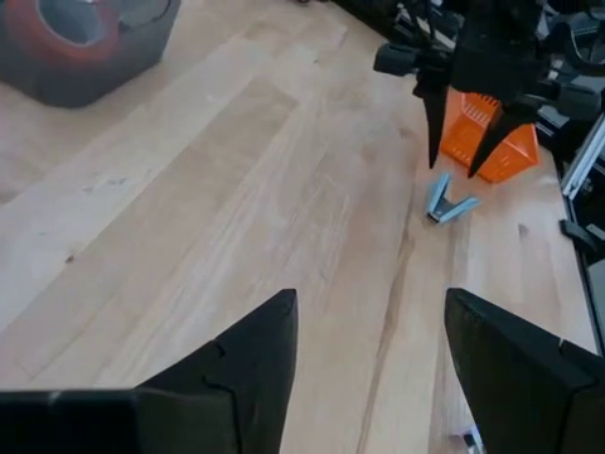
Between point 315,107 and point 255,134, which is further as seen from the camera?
point 315,107

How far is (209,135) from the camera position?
0.326 metres

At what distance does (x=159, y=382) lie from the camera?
6.2 cm

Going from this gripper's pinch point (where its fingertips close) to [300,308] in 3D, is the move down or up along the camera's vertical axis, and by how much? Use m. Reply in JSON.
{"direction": "down", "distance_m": 0.033}

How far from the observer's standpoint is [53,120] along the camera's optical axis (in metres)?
0.274

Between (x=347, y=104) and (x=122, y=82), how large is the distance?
8.82 inches

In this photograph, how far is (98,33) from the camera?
0.835 ft

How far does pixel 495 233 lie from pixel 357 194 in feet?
0.560

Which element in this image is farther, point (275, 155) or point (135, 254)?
point (275, 155)

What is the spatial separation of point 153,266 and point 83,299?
0.039 metres

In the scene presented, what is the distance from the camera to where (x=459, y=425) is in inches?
10.29

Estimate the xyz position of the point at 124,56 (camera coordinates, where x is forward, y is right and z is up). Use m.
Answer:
(0.294, -0.124, 0.119)

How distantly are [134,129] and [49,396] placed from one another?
29.0 centimetres

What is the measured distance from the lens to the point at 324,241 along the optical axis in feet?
1.014

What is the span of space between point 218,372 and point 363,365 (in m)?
0.213

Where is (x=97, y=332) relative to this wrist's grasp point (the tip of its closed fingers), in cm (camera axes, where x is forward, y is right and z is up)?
(10.1, -12.0, -3.2)

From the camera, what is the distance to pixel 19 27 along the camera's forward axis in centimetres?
24.0

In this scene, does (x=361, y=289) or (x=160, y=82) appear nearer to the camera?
(x=361, y=289)

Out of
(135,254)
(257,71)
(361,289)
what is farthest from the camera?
(257,71)

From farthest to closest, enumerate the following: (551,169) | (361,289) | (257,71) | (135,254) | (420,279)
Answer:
(551,169), (257,71), (420,279), (361,289), (135,254)

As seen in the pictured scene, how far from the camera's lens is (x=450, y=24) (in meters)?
0.682

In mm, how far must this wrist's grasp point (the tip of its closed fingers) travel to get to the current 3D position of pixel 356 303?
183

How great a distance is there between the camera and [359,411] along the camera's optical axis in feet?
0.786

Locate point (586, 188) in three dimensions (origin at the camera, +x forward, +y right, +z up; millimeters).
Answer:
(649, 478, 65)

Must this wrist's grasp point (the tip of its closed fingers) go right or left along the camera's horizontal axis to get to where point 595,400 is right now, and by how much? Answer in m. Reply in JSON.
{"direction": "right", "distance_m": 0.021}

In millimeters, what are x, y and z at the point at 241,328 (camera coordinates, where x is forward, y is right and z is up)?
(82, -12, -20)

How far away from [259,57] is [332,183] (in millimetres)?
167
